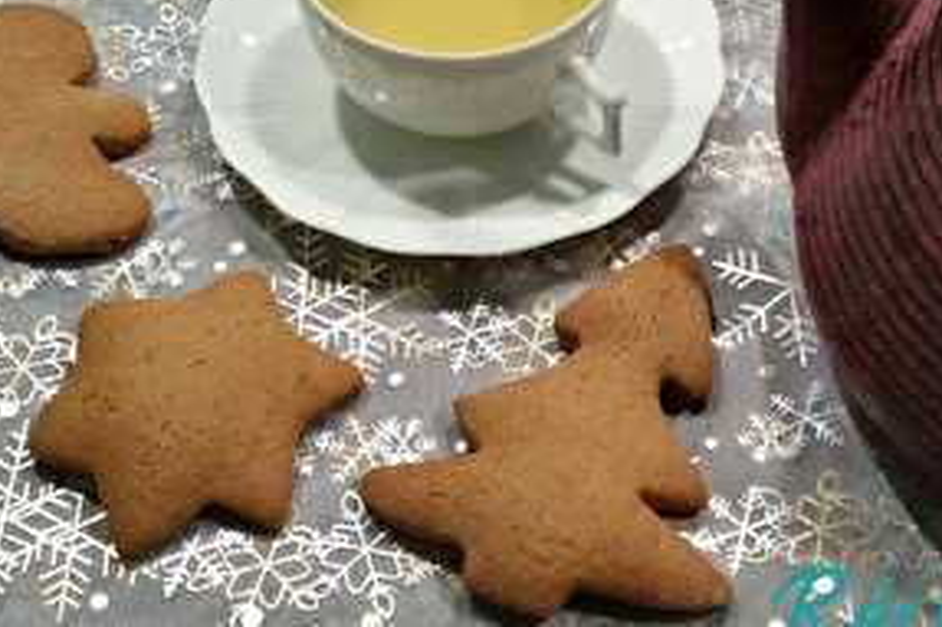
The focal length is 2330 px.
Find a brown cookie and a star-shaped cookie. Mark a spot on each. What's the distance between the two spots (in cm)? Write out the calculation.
Brown cookie: at (579, 457), depth: about 57.6 cm
Star-shaped cookie: at (188, 408), depth: about 58.2 cm
Difference across the image: about 9.8 cm
Depth difference = 58.2 - 57.6 = 0.6 cm
Distance = sqrt(difference across the image^2 + depth difference^2) = sqrt(9.8^2 + 0.6^2) = 9.8 cm
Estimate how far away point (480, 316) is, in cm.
62.6
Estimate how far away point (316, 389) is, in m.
0.595
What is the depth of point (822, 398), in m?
0.614
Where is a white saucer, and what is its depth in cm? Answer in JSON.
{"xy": [457, 175], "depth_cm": 63.5}
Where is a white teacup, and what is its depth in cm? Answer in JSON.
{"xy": [480, 70], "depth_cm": 59.6}
